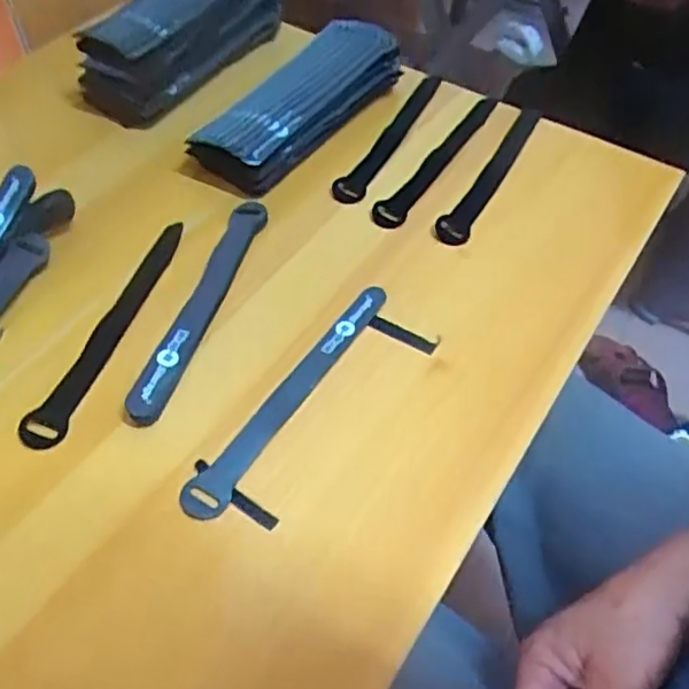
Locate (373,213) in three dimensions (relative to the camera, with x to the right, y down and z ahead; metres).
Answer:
(0.023, -0.102, 0.522)

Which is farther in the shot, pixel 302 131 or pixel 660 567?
pixel 302 131

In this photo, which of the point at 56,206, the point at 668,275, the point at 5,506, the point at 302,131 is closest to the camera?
the point at 5,506

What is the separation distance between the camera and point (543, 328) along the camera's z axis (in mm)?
465

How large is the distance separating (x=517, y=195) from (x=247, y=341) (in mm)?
247

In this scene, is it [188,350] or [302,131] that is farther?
[302,131]

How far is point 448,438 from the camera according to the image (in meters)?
0.416

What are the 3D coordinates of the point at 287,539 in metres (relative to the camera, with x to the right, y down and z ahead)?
(-0.031, 0.107, 0.372)

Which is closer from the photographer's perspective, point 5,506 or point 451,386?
point 5,506

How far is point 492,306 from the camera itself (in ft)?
1.553

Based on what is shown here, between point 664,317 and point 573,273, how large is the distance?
729 mm

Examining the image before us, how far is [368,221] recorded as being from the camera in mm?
517

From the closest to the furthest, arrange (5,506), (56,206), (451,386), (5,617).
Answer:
(5,617) < (5,506) < (451,386) < (56,206)

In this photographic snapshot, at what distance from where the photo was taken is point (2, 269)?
1.509 feet

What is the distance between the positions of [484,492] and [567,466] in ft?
0.642

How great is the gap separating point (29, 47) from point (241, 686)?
0.638 m

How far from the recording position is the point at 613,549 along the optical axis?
554mm

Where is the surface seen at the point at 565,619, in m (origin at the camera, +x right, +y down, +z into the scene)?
(0.128, 0.159, 0.391)

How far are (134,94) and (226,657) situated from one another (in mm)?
452

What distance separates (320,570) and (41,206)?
32.0cm

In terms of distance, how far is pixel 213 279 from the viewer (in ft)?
1.590

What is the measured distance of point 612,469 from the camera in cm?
55.9

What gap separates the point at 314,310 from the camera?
468 mm
